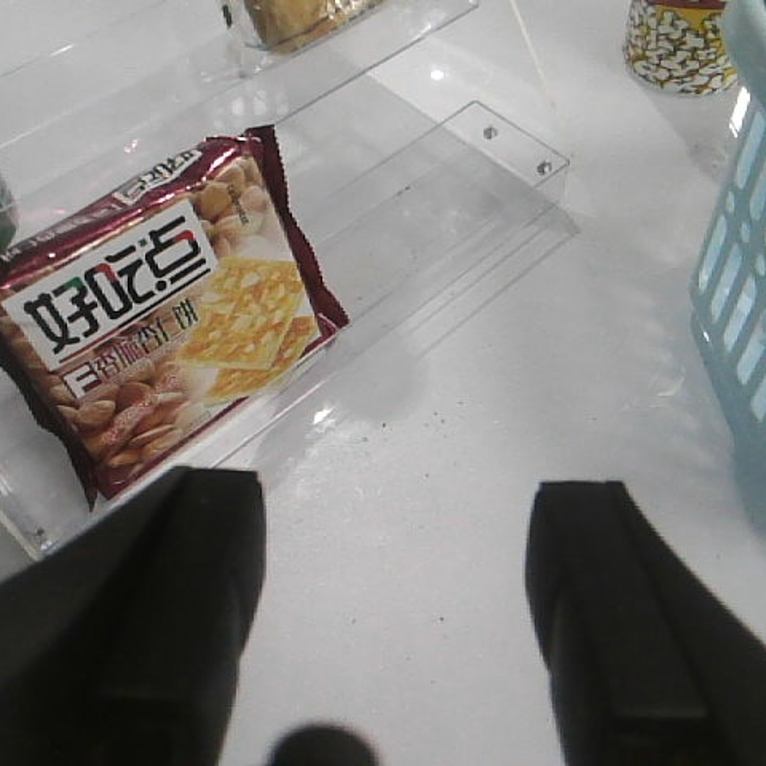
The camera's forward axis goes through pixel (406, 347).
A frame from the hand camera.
**Question:** Give the 3D coordinates of the maroon packet relative to the camera origin, in inches, with the axis convention x right, y up, z forward.
**Answer:** [-4.3, 0.5, 12.5]

